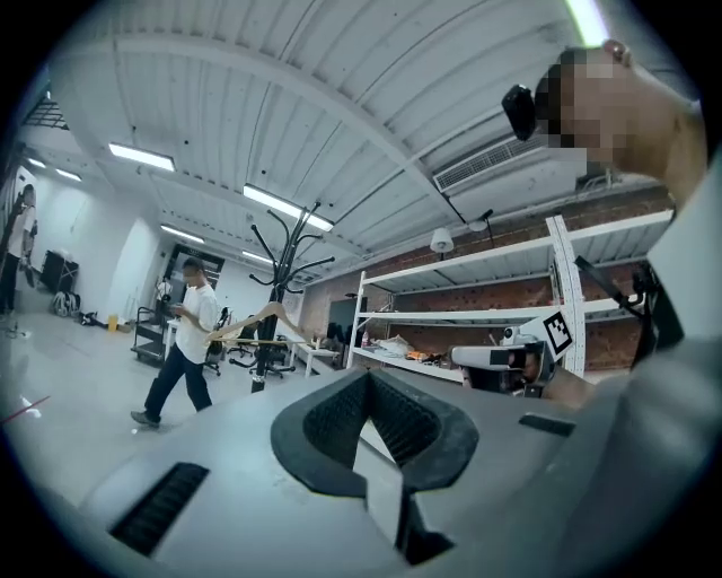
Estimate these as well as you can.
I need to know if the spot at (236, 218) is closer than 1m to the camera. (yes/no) No.
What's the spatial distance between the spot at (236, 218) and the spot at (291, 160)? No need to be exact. 2.1m.
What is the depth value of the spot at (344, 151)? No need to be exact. 1.5m.
